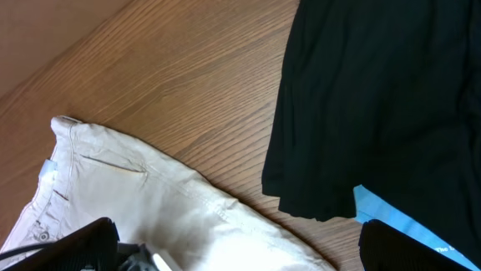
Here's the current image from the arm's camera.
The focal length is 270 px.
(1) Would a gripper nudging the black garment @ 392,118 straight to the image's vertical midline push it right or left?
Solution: Left.
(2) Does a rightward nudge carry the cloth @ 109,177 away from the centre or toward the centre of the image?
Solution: Toward the centre.
